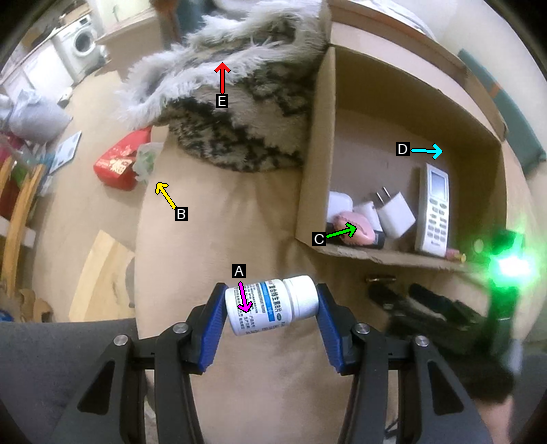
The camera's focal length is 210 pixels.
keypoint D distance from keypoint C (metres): 0.236
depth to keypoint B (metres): 0.236
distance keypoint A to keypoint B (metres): 0.220
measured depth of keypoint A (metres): 0.088
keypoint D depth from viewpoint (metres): 0.231
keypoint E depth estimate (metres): 0.176
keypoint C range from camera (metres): 0.170
